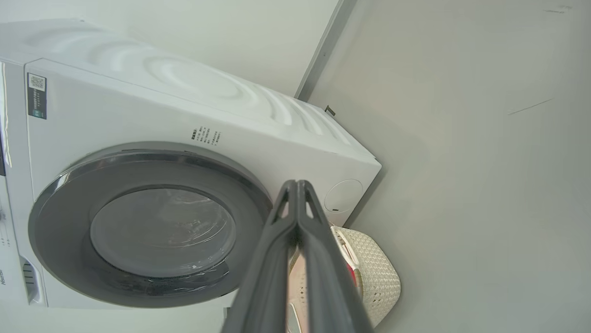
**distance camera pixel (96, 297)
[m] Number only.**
0.469

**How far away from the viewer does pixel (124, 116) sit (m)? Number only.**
0.364

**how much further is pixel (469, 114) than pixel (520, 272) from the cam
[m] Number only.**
0.157

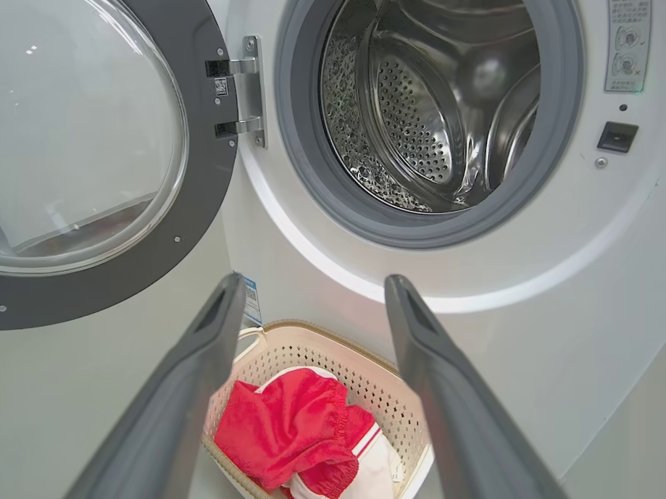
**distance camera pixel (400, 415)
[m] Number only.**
0.476

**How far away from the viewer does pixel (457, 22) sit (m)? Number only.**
0.640

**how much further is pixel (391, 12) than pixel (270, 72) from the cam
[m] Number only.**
0.266

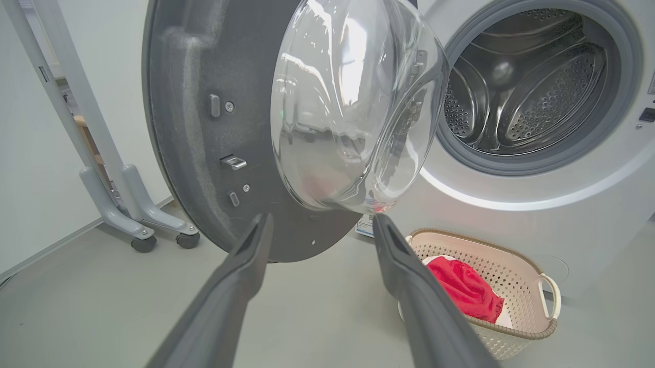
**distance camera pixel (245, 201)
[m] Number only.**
0.237

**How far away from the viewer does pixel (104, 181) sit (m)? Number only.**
0.724

